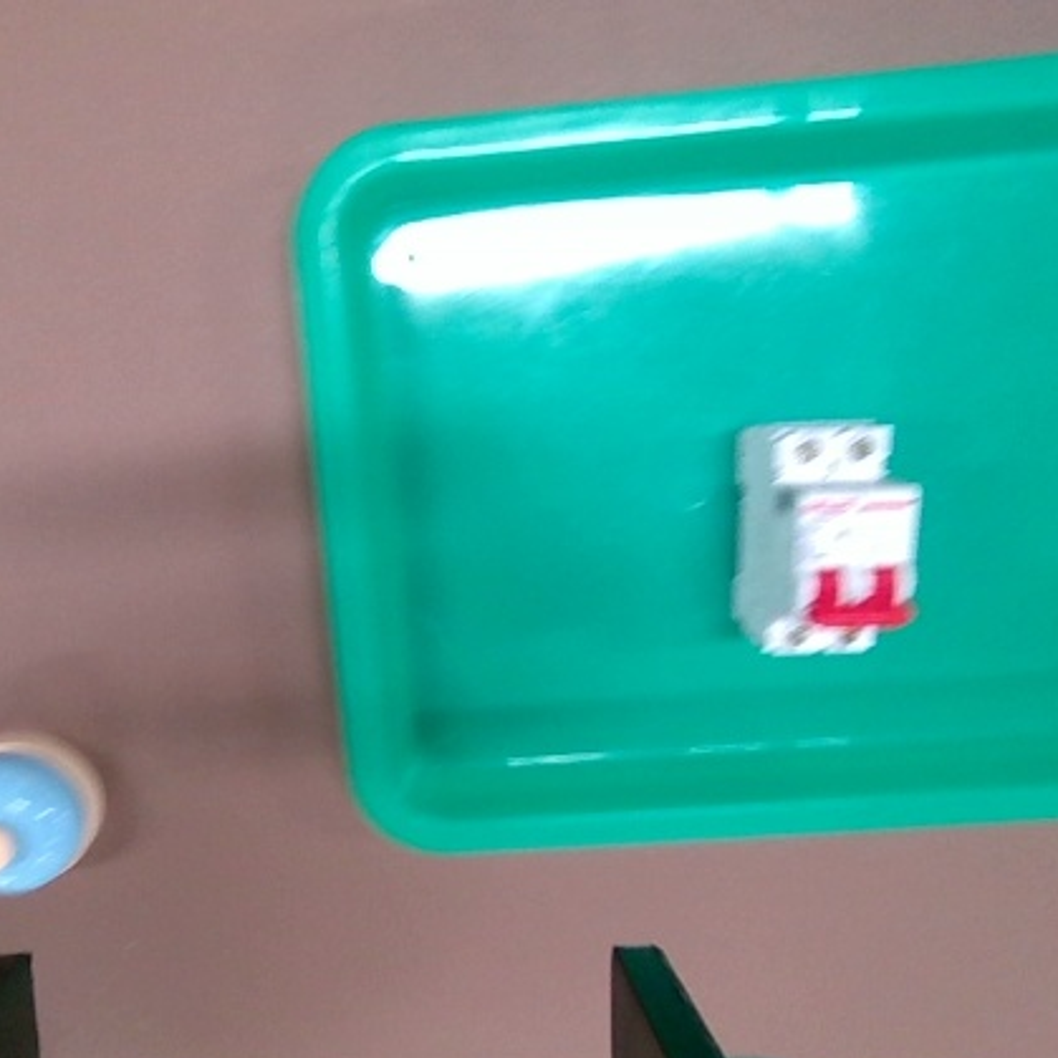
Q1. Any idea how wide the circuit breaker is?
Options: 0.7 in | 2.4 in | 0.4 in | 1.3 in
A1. 2.4 in

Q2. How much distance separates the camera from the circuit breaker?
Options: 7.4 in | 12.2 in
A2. 12.2 in

